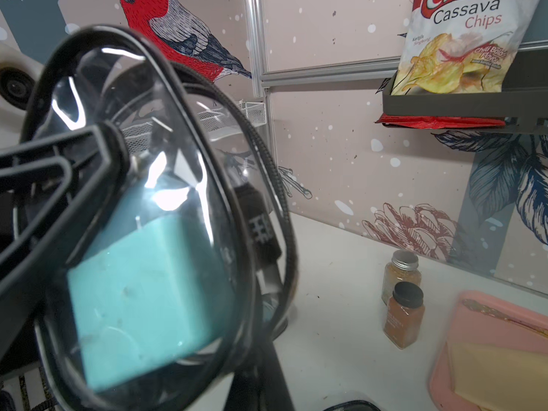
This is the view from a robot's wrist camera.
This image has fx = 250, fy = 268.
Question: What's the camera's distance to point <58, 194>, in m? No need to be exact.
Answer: 0.07 m

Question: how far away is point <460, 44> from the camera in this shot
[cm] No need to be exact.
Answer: 42 cm

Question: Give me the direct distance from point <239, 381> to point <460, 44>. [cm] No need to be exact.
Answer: 54 cm

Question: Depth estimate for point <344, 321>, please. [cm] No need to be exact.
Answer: 51 cm

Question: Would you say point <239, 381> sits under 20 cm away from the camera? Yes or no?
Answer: yes

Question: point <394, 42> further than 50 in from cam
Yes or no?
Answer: no

